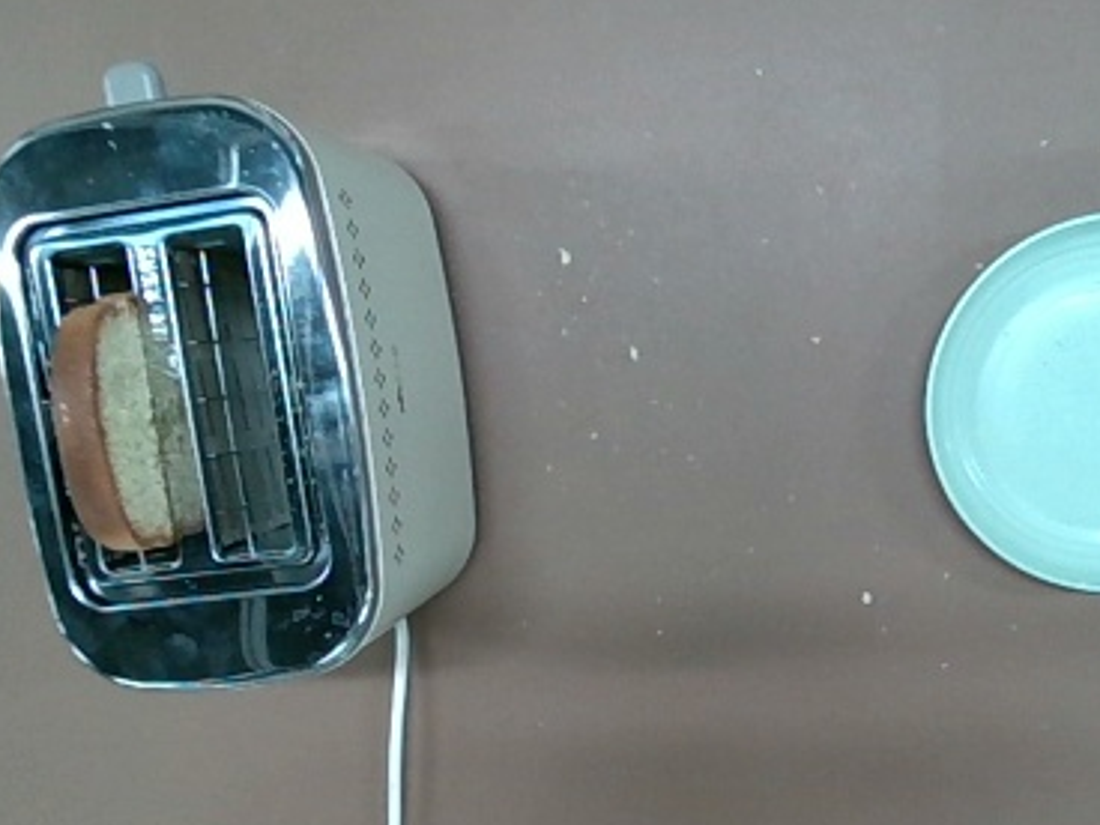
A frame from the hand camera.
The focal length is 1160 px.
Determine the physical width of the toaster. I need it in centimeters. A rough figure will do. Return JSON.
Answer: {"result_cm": 21}
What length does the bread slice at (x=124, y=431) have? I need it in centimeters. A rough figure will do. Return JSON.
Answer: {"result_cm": 10}
